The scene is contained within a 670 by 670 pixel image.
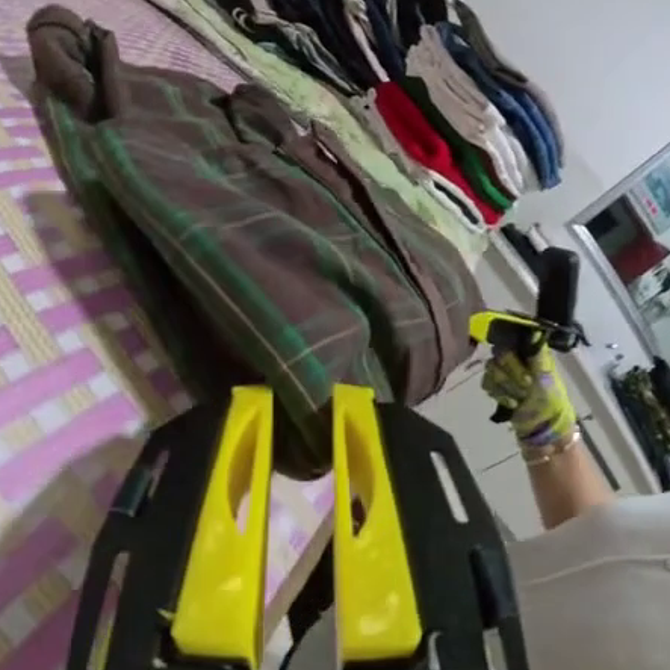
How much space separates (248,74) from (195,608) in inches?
33.14

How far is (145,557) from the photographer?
66mm

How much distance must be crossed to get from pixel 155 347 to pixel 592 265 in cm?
197.8

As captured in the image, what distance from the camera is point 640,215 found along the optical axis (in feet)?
9.783

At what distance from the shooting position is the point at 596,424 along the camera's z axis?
1.475 metres

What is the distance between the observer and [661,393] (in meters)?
1.448

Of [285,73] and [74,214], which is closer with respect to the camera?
[74,214]

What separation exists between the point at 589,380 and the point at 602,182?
89.8 centimetres

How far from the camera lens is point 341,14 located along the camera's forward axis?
31.38 inches

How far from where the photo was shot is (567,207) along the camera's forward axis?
1.711m

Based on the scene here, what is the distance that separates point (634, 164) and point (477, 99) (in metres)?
1.433

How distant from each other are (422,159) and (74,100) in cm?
60.3

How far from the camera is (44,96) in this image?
0.859 ft

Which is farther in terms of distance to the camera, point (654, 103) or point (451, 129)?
point (654, 103)

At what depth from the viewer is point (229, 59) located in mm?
698

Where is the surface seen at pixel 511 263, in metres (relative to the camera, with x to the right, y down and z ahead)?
(0.649, -0.271, 1.487)

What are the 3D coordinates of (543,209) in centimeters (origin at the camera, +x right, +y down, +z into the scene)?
(91.4, -56.8, 171.6)

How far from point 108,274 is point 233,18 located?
0.865 meters

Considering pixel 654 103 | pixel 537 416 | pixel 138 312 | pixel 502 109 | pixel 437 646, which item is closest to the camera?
pixel 437 646

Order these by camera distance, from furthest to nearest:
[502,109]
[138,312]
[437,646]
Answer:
[502,109] → [138,312] → [437,646]

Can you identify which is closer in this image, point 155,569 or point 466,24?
point 155,569

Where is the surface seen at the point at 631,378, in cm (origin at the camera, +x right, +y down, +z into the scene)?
(126.7, 15.4, 155.4)

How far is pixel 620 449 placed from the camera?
4.756 ft
